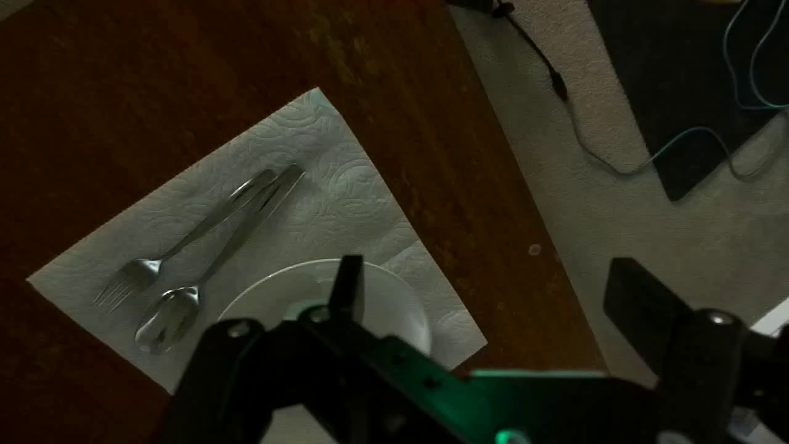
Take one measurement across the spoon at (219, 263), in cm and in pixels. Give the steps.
True size ≈ 21.4 cm
Edges: (141, 349), (304, 173)
Apparent size = √((304 - 141)² + (349 - 173)²) = 240 px
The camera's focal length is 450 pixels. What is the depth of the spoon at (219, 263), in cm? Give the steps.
Depth = focal length · true size / apparent size = 450 · 21.4 / 240 = 40.1 cm
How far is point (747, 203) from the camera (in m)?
1.68
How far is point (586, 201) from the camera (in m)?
1.47
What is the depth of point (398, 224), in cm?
44.0
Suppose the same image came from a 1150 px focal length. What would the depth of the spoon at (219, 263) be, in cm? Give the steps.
Depth = focal length · true size / apparent size = 1150 · 21.4 / 240 = 102.5 cm
